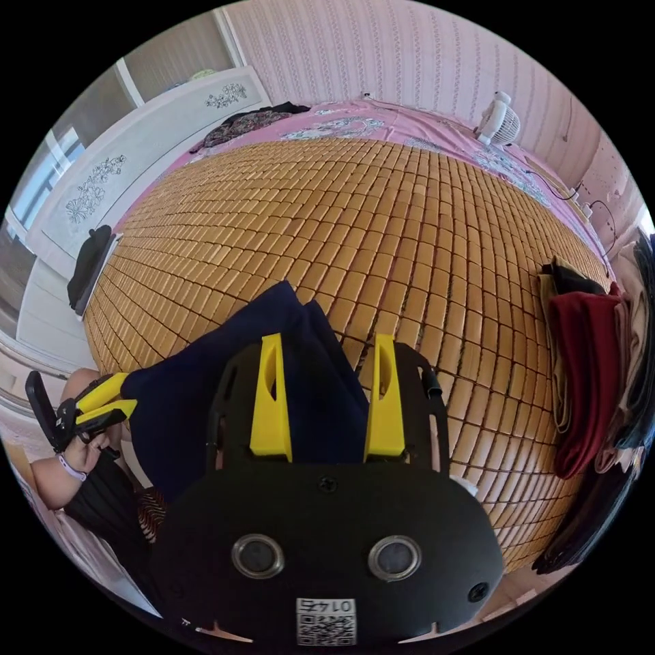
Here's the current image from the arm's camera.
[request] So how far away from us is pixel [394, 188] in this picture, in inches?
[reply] Close to 10 inches.
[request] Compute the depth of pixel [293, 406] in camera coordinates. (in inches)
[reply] 6 inches, roughly.
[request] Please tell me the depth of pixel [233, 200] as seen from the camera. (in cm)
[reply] Somewhere near 31 centimetres.
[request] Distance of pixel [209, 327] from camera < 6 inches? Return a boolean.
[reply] False
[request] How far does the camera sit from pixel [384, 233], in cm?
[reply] Maybe 23 centimetres.
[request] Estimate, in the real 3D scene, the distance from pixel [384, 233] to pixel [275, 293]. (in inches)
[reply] 6 inches
